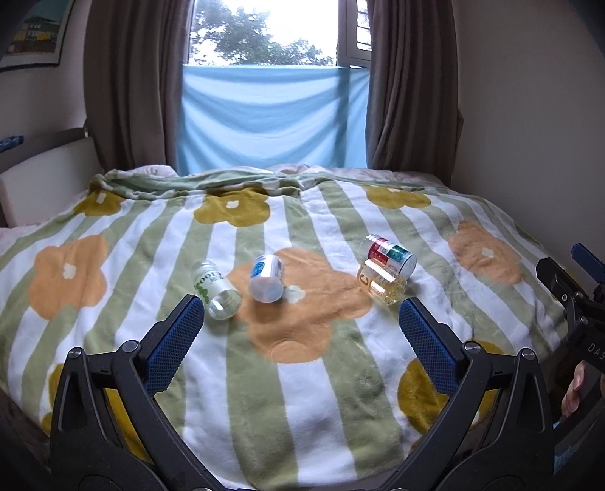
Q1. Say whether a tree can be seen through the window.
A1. Yes, a tree is visible.

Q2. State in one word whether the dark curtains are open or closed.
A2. Open

Q3. What distance is the blue-print cup at <266, 278> from the camera at?
A3. 395 mm

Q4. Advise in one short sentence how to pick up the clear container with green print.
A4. Grip it gently around its sides so it doesn't get crushed or roll away.

Q5. What's the minimum gripper opening that fits around the blue-print cup at <266, 278>?
A5. 57 mm

